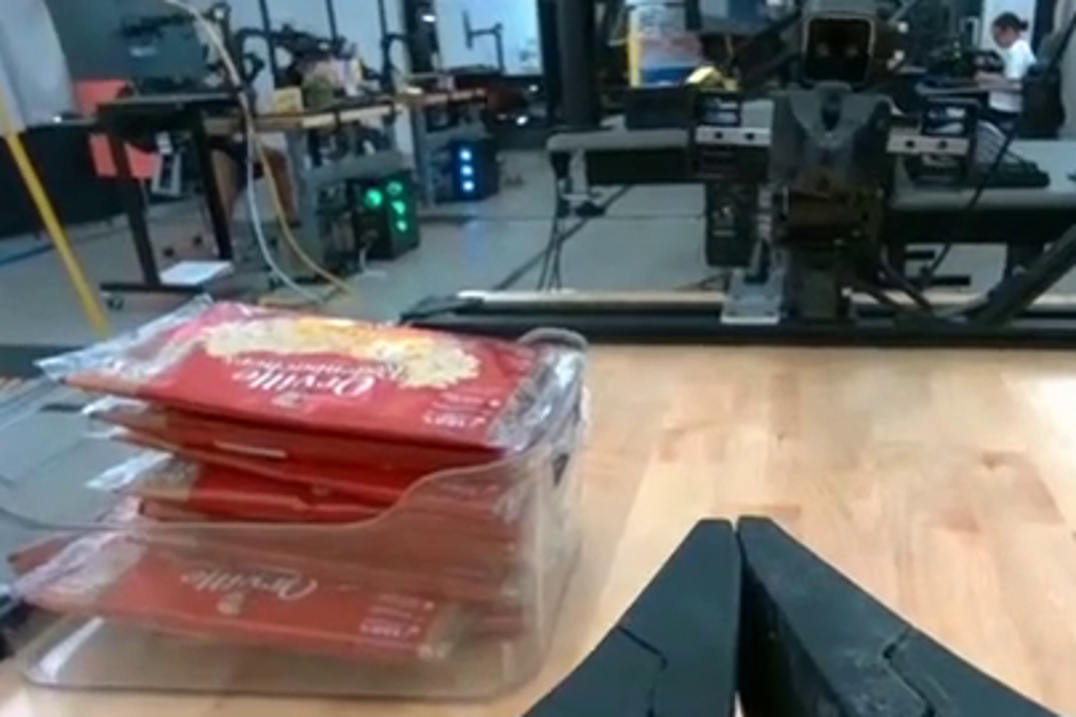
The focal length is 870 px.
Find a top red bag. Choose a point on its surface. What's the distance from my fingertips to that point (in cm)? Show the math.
Where the fingertips would meet: pixel (745, 565), depth ≈ 11.0 cm
Top red bag: pixel (246, 363), depth ≈ 33.4 cm
Ahead = object depth − fingertip depth = 33.4 − 11.0 = 22.4 cm
Right of the fingertips ≈ -17.3 cm
Down from the fingertips ≈ -3.9 cm
Distance = √(ahead² + right² + down²) = √(22.4² + (-17.3)² + (-3.9)²) = 28.6 cm
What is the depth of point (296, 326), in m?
0.37
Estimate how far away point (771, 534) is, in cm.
9.8
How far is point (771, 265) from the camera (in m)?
0.90
